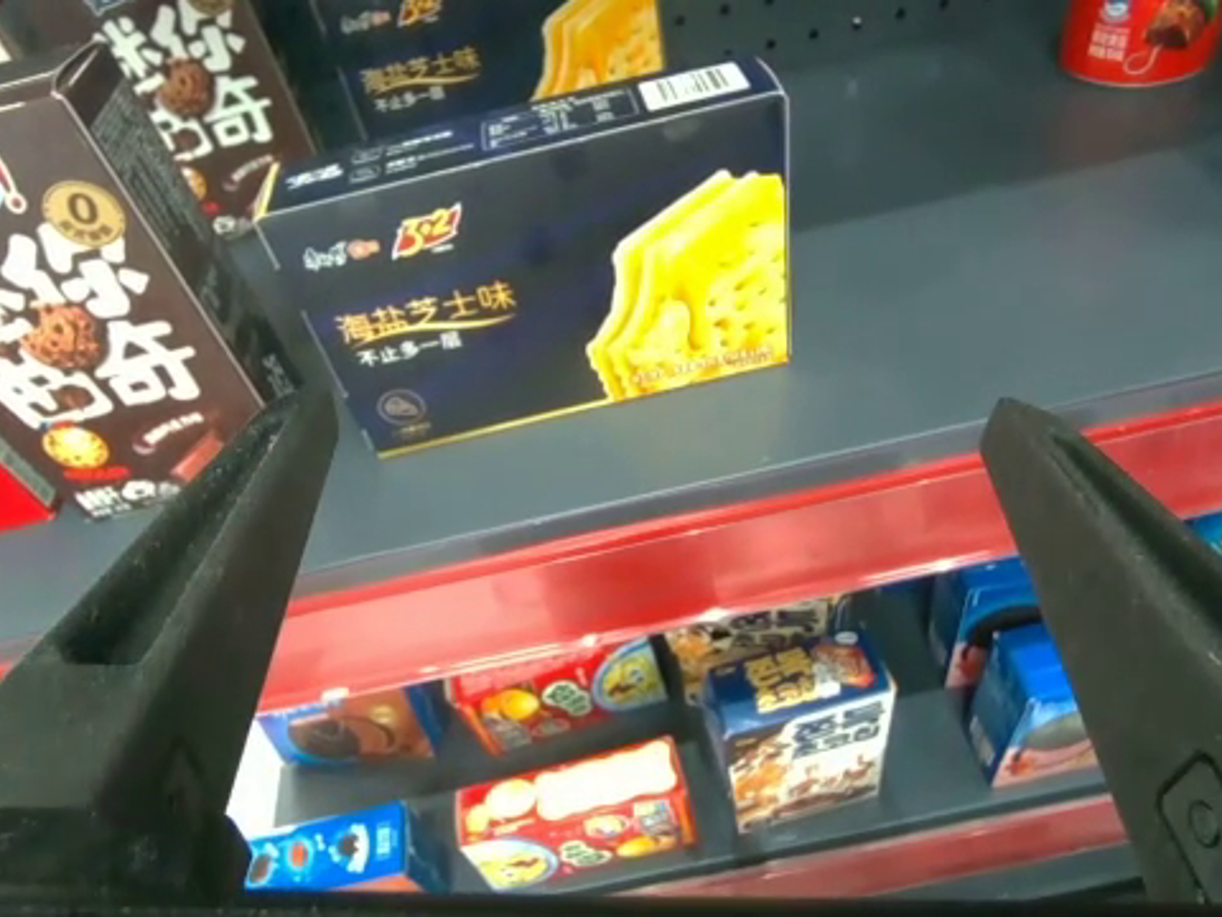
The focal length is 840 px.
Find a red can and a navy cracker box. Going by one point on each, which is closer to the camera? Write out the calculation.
Red can: pixel (1139, 42), depth ≈ 38.2 cm
Navy cracker box: pixel (528, 255), depth ≈ 26.7 cm
Compare the depths: 26.7 < 38.2
Closer: navy cracker box
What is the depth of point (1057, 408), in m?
0.283
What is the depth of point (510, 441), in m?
0.315
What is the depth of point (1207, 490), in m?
0.285
